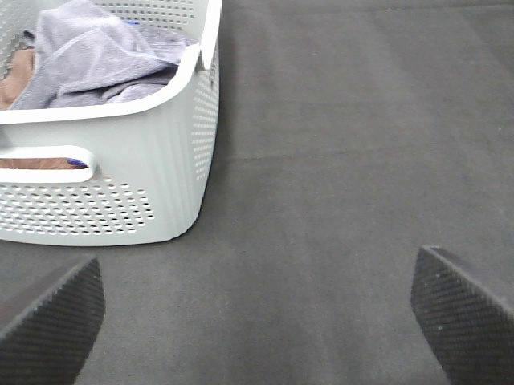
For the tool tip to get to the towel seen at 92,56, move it 174 mm to the left, 39 mm up and 359 mm forward.
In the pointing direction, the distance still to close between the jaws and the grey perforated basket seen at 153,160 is 180 mm.
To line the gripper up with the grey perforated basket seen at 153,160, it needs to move 73 mm to the left.
